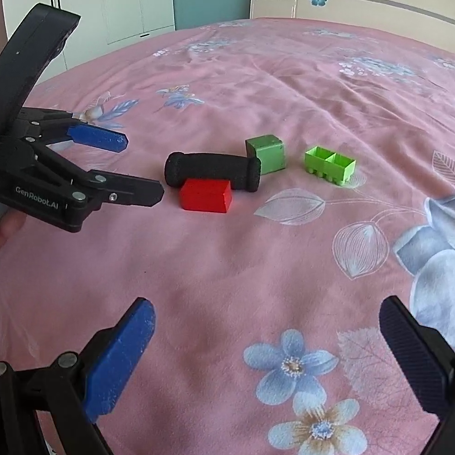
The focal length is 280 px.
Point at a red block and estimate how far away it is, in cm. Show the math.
Pixel: (206, 194)
Edge pixels: (178, 194), (231, 197)
Size in pixels = √((231 − 178)² + (197 − 194)²) = 53 px
True size ≈ 4.5 cm
Distance from the camera = focal length × true size ÷ size in pixels = 280 × 4.5 ÷ 53 = 23.8 cm
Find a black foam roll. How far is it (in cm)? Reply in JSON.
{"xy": [212, 170], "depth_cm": 23.6}
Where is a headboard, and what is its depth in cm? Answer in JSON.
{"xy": [380, 1], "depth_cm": 129.8}
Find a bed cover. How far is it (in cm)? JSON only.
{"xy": [407, 106], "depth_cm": 41.4}
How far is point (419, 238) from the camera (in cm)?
19.9
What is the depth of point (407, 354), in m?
0.083
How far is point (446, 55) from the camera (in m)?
1.165
